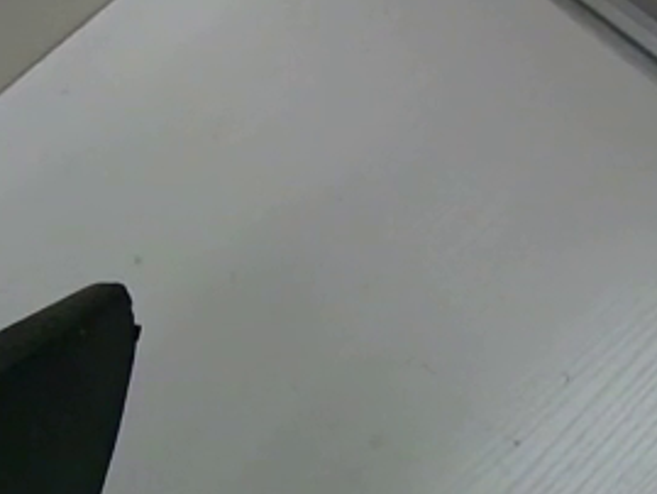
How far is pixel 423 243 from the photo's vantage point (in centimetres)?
49.1

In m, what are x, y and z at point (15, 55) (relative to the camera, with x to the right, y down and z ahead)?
(-0.192, -0.120, 0.615)

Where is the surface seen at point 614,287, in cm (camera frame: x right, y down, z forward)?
(13.5, 1.9, 44.8)

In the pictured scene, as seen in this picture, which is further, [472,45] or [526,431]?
[472,45]

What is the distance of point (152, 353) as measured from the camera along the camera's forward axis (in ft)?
1.709

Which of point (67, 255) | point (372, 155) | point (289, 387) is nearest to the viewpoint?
point (289, 387)

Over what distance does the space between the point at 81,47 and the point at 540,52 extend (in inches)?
11.54

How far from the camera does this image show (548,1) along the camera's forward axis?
1.704 feet

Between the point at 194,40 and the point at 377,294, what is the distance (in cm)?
21.1

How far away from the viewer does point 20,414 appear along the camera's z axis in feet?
0.383

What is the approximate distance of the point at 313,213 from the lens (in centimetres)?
51.9

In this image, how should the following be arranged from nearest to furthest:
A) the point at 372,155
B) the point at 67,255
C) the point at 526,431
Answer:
1. the point at 526,431
2. the point at 372,155
3. the point at 67,255

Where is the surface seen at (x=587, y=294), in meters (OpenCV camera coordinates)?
(0.123, 0.023, 0.451)

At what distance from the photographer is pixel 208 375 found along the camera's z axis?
50.5cm

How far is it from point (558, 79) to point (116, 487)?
305 mm

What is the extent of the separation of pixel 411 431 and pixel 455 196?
0.121 metres

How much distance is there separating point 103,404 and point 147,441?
0.371 m

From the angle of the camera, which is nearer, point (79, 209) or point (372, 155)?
point (372, 155)

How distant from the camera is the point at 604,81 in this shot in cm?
49.0

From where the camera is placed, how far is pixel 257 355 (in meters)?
0.499

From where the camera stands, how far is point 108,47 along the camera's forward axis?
2.017ft

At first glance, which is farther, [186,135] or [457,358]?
[186,135]
